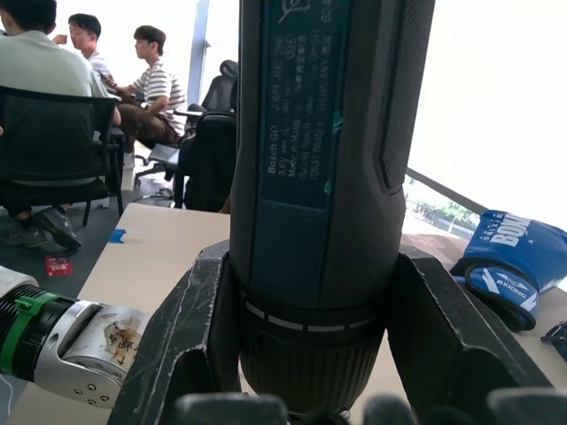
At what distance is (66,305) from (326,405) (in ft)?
0.739

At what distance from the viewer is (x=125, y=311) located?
253mm

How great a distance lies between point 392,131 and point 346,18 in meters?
0.020

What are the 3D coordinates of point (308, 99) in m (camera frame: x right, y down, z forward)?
(0.004, -0.018, 0.059)

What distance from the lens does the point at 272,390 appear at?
0.271ft

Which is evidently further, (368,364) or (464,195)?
(464,195)

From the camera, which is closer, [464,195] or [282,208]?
[282,208]

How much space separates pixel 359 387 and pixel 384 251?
3.9cm

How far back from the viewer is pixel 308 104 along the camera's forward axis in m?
0.059

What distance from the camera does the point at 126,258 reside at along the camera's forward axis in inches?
17.46

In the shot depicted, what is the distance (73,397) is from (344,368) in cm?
22.8

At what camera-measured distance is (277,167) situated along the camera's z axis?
63mm

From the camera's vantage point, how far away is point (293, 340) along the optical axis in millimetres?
73

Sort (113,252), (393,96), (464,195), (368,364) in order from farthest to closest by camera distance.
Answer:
(464,195), (113,252), (368,364), (393,96)

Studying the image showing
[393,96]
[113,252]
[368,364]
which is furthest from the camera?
[113,252]

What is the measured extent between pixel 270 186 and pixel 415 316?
0.126 ft

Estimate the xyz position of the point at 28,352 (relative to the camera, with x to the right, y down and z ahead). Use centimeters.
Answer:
(-16.2, 9.0, 21.9)

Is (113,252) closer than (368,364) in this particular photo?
No

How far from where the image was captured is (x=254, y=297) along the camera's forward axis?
2.91 inches

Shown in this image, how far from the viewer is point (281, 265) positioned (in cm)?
6.8

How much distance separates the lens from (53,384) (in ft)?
0.730

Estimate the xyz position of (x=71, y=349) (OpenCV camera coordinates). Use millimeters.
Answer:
(-138, 90, 223)
